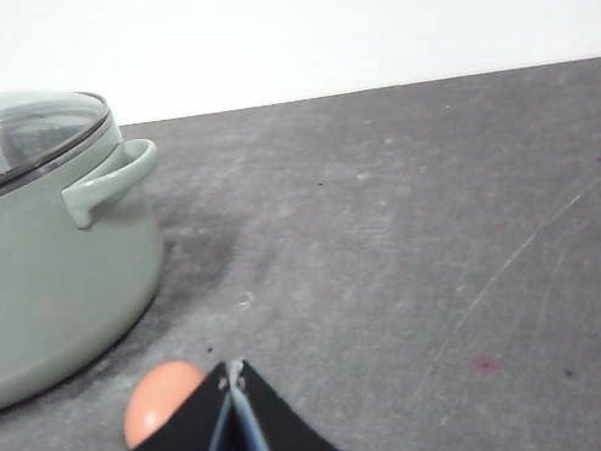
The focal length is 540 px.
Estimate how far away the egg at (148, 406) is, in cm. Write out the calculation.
True size ≈ 4.6 cm
Edges: (124, 433), (187, 363)
Apparent size = √((187 − 124)² + (433 − 363)²) = 94 px
Distance = focal length × true size ÷ apparent size = 540 × 4.6 ÷ 94 = 26.4 cm
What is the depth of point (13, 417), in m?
0.332
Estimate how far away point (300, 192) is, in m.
0.514
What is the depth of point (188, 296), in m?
0.406
